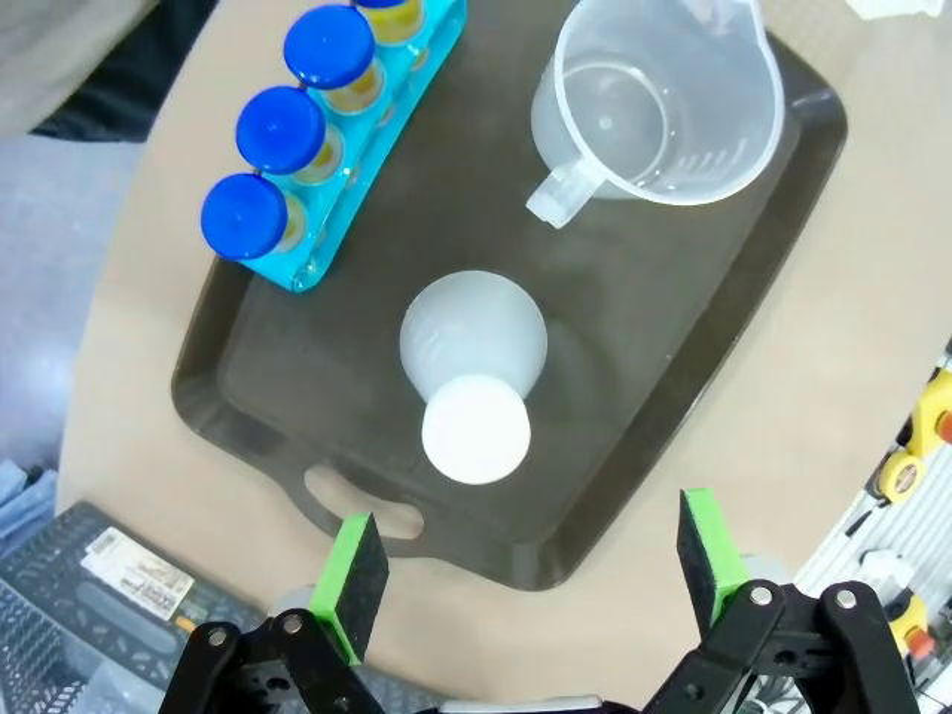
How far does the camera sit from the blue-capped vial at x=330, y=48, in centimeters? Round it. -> 17
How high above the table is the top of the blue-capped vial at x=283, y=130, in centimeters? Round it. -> 12
